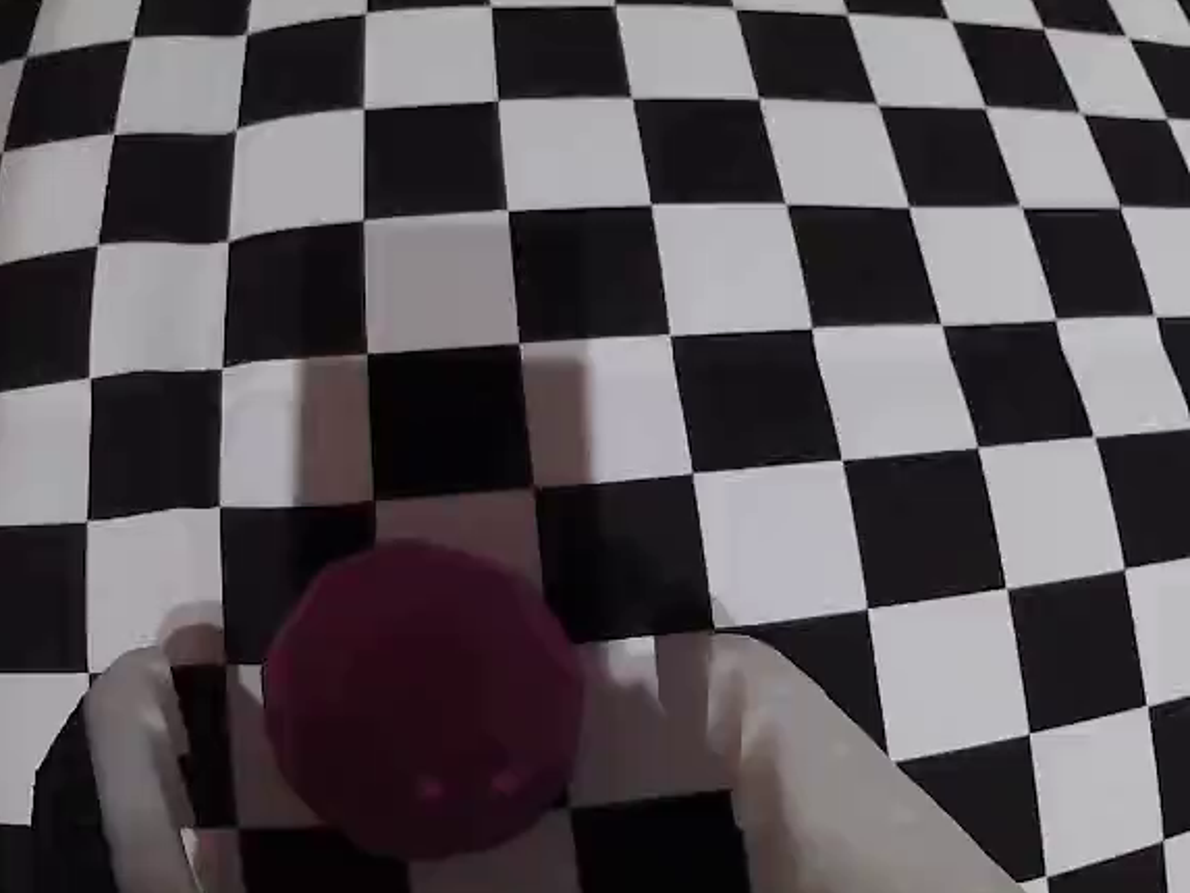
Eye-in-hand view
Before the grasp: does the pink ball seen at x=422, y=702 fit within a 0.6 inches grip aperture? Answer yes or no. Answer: No.
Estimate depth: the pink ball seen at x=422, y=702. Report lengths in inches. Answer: Approximately 4.2 inches.
